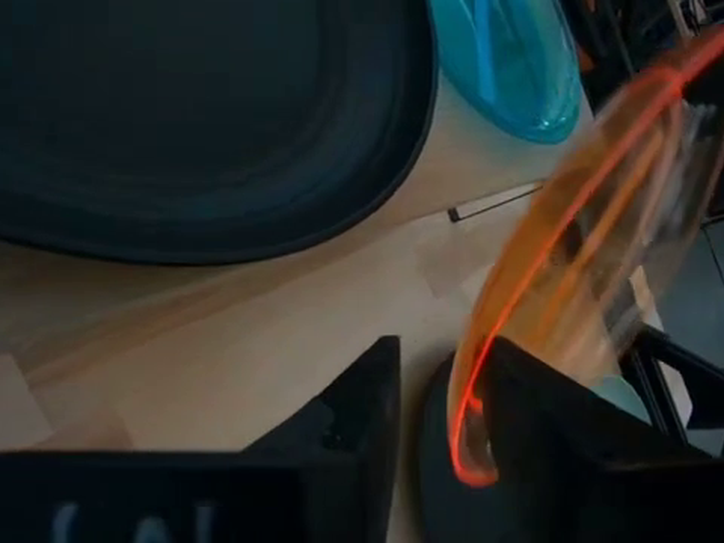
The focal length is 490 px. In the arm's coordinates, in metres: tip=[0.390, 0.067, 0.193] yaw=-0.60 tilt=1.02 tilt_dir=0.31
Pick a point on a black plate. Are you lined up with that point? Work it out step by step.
Black plate: pixel (151, 130)
Going straight down, the gripper lands at: (139, 421)
Error right in the picture ≈ -0.060 m, after correcting for the viewing angle (in raw pixels, the point is right of the landing spot)
Error up in the picture ≈ 0.052 m
Picture right, in the arm's axes = (cos(yaw), sin(yaw)) = (cos(-0.60), sin(-0.60)) = (0.825, -0.565)
Picture up, in the arm's axes = (-sin(yaw), cos(yaw)) = (0.565, 0.825)
Move = error right × picture right + error up × picture up = -0.060 × (0.825, -0.565) + 0.052 × (0.565, 0.825) = (-0.020, 0.077) m
Target = tip + move = (0.390, 0.067) + (-0.020, 0.077) = (0.370, 0.144) m
Distance to move = √((-0.020)² + 0.077²) = 0.080 m
Lined up (within 0.02 m)? 0.080 ≥ 0.02, so no
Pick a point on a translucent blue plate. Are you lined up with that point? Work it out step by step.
Translucent blue plate: pixel (507, 46)
Going straight down, the gripper lands at: (139, 421)
Error right in the picture ≈ 0.100 m
Error up in the picture ≈ 0.197 m
Picture right, in the arm's axes = (cos(yaw), sin(yaw)) = (cos(-0.60), sin(-0.60)) = (0.825, -0.565)
Picture up, in the arm's axes = (-sin(yaw), cos(yaw)) = (0.565, 0.825)
Move = error right × picture right + error up × picture up = 0.100 × (0.825, -0.565) + 0.197 × (0.565, 0.825) = (0.194, 0.106) m
Target = tip + move = (0.390, 0.067) + (0.194, 0.106) = (0.584, 0.173) m
Distance to move = √(0.194² + 0.106²) = 0.221 m
Lined up (within 0.02 m)? 0.221 ≥ 0.02, so no
